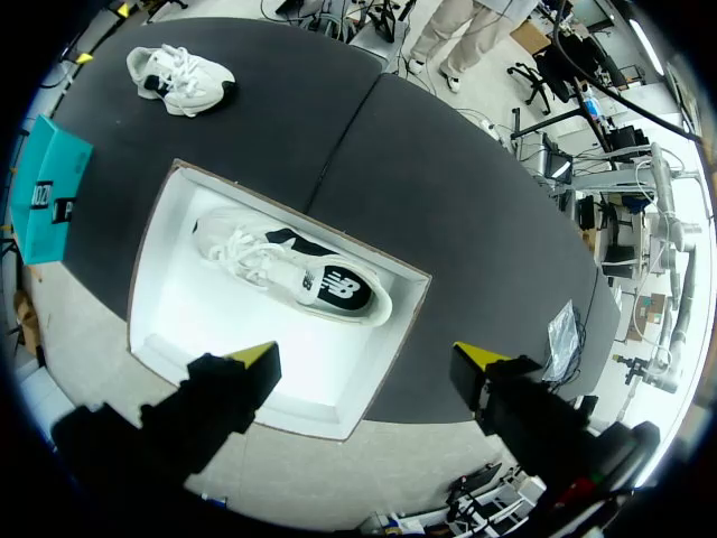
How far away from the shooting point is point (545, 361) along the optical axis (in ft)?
1.90

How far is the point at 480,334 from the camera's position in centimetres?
47.2

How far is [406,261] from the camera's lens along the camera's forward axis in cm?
40.7

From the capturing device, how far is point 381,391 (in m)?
0.42

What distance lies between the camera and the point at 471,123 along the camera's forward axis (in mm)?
428

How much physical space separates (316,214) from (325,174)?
68 millimetres

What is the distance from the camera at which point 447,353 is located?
451mm

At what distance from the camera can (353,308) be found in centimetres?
33.8

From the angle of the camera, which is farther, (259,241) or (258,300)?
(258,300)

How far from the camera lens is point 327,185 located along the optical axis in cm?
36.1

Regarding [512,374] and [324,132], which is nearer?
[512,374]

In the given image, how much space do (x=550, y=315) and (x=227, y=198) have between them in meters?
0.88

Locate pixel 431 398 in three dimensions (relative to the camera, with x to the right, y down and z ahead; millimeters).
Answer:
(155, 303, 455)

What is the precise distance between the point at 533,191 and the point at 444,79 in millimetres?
1345

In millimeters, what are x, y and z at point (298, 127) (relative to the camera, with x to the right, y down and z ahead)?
(-108, -230, 338)

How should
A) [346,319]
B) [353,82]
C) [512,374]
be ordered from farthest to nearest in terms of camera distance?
[353,82]
[346,319]
[512,374]

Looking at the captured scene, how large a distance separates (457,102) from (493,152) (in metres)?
1.24

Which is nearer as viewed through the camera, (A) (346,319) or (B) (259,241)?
(B) (259,241)

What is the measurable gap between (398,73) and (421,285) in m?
1.50

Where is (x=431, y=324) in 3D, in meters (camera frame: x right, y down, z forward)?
(0.133, 0.116, 0.433)

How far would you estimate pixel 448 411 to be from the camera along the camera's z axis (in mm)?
476

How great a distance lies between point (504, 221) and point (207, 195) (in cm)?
59.4

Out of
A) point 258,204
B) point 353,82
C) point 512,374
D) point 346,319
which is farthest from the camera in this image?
point 353,82
